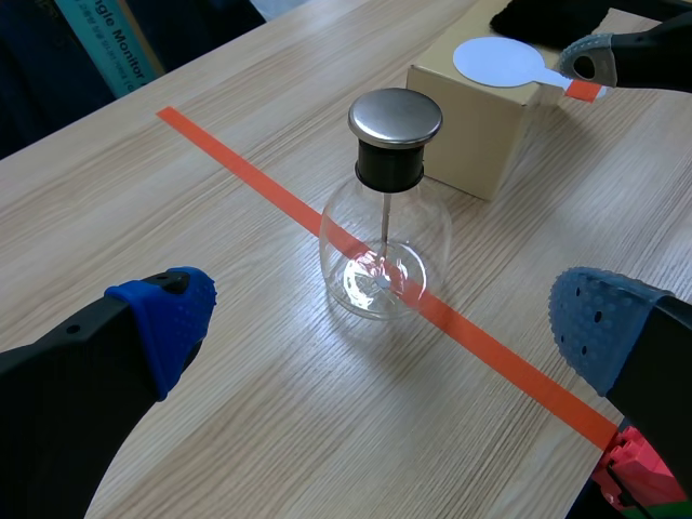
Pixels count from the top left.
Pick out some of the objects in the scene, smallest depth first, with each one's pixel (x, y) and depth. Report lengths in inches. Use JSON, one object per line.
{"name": "pink plastic object", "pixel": [639, 468], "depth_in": 9.5}
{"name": "clear glass bottle", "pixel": [385, 234], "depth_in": 10.5}
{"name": "orange tape strip", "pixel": [587, 422], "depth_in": 10.9}
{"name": "white round paddle", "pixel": [487, 61], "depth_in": 12.8}
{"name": "beige cardboard box", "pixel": [481, 133], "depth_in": 13.3}

